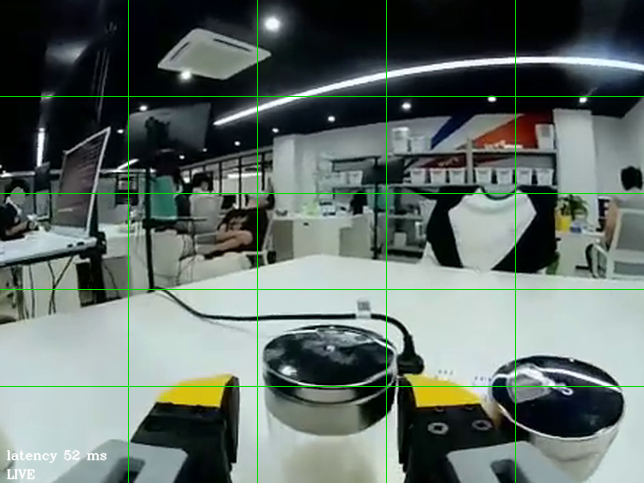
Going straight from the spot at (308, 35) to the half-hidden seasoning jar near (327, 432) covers 12 feet.
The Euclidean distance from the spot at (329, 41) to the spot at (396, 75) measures 3 feet.
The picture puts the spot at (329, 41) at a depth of 10 feet.
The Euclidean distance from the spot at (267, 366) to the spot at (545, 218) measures 3 feet.
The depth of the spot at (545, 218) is 2 feet.
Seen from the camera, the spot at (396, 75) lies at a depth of 11 feet.
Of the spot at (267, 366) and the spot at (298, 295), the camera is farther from the spot at (298, 295).
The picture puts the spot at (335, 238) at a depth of 12 feet.
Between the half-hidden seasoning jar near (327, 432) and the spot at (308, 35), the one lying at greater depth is the spot at (308, 35).
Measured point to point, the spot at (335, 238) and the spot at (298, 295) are 10 feet apart.
